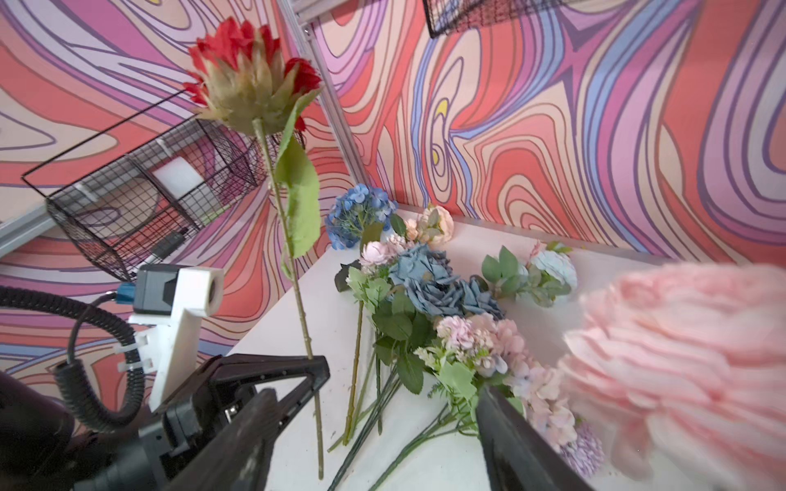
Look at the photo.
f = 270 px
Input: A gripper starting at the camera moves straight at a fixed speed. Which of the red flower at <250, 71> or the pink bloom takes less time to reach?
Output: the pink bloom
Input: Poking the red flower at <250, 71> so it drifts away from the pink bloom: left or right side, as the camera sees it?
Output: right
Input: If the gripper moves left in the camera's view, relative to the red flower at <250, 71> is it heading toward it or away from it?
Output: toward it
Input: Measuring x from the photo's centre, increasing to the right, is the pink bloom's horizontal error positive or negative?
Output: positive
